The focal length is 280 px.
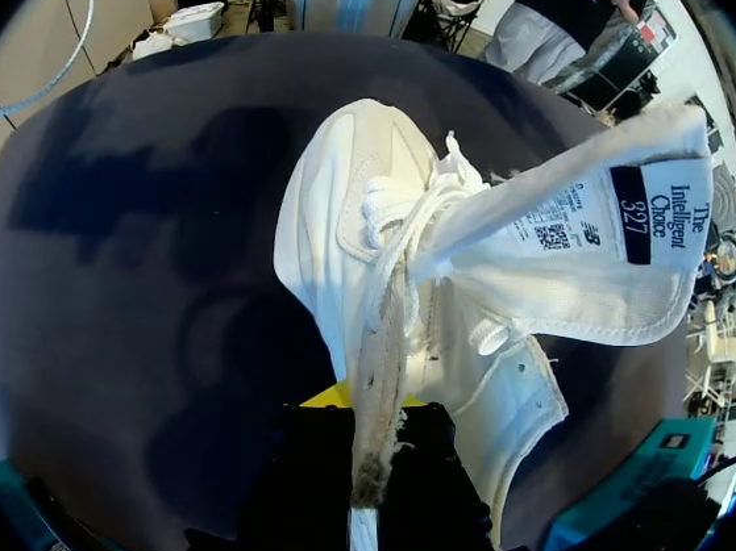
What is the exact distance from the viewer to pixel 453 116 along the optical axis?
0.862 feet

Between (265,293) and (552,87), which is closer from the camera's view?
(265,293)

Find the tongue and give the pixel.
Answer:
(591, 251)

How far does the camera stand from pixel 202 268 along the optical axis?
0.176 meters

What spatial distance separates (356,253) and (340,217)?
0.018 meters

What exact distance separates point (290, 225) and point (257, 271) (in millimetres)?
67

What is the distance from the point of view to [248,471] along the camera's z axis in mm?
146

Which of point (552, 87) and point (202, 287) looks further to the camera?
point (552, 87)

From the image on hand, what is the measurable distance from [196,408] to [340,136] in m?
0.194

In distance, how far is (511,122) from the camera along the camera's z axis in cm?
28.5

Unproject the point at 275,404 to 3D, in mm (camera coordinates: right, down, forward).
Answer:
(-61, 86, 164)

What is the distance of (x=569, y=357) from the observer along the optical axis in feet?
0.709

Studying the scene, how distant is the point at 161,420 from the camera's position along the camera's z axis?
0.462 feet

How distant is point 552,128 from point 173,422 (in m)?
0.562

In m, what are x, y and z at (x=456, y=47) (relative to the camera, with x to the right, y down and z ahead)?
(0.678, -1.725, 1.509)

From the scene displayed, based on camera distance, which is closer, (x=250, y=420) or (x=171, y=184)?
(x=250, y=420)

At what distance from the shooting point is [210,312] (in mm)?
170

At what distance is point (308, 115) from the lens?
226 mm
